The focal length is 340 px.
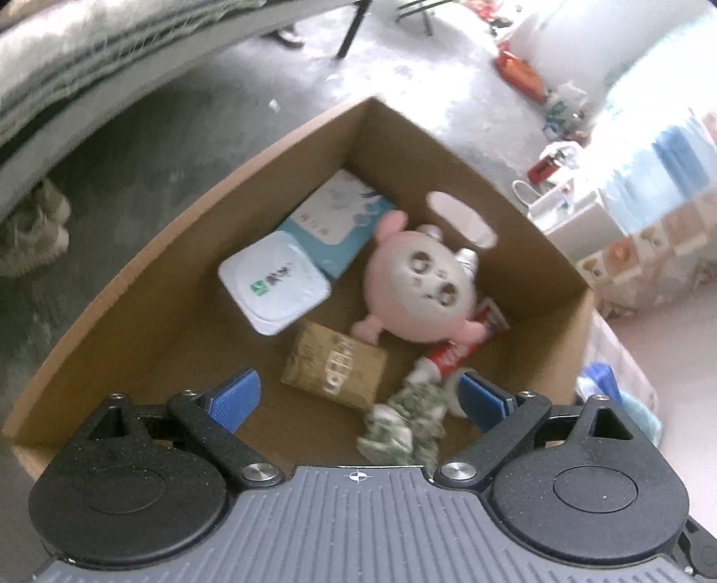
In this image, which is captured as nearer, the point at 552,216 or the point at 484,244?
the point at 484,244

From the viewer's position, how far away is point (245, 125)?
2.637 ft

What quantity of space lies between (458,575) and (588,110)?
2.24 m

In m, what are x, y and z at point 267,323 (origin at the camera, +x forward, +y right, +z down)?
(0.210, -0.059, 0.017)

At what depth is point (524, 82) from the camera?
1532 mm

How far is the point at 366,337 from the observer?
271 millimetres

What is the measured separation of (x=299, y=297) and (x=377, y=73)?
1.23m

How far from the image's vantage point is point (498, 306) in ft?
1.14

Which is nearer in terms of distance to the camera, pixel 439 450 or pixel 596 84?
pixel 439 450

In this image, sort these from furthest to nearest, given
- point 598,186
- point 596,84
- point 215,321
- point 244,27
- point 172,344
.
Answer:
point 596,84 → point 598,186 → point 244,27 → point 215,321 → point 172,344

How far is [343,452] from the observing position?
246 mm

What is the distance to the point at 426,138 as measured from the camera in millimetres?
258

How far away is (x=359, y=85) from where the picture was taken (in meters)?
1.03

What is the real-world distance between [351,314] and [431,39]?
6.134 feet

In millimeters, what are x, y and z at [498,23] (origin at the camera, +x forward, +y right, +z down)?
(1899, 1132, -2233)

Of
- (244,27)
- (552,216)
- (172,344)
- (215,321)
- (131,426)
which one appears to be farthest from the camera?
(552,216)

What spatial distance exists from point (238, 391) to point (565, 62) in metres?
2.36

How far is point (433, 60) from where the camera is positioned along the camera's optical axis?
1315mm

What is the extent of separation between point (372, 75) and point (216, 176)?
2.517 feet

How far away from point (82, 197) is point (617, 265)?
1271mm

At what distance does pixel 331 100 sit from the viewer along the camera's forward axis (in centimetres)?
95.3

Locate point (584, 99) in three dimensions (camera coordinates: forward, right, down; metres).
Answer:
(1.398, 1.318, -1.152)

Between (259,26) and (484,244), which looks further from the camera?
(259,26)
